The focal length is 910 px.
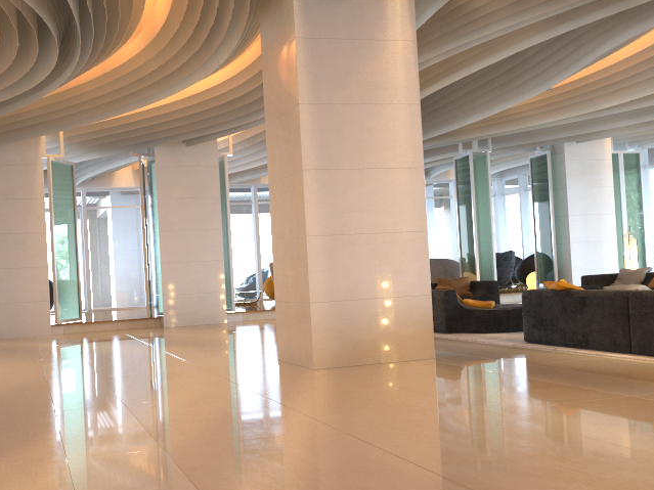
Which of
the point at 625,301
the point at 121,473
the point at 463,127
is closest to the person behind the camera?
the point at 121,473

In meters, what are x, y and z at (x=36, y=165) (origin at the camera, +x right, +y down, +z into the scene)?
(-5.51, -1.51, 17.22)

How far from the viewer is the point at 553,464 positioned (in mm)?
4002

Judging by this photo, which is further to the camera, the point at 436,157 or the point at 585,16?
the point at 436,157

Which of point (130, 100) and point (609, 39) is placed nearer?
point (609, 39)

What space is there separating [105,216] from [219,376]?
17382 millimetres

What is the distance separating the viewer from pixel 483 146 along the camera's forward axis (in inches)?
828

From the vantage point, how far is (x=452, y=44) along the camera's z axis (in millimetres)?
10896

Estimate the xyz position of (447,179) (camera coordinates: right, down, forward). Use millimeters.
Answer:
(3663, -1986, 27578)

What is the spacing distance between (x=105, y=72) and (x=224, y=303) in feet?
20.6

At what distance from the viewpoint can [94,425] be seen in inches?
231

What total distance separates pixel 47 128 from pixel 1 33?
159 inches

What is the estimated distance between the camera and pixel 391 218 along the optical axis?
28.8 feet

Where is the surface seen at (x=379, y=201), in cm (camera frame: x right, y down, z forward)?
(50, -42, 875)

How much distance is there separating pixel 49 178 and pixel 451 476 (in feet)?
48.5

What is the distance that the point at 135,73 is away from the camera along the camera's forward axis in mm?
12771

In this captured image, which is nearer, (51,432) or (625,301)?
(51,432)

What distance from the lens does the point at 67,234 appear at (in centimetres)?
1786

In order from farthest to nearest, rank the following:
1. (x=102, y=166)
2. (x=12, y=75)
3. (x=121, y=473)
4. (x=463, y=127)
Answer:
(x=102, y=166)
(x=463, y=127)
(x=12, y=75)
(x=121, y=473)

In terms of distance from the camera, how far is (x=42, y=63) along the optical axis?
11.3 meters

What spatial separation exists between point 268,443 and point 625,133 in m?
16.6

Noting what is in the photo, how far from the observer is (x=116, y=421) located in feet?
19.5

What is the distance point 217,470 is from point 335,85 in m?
5.12
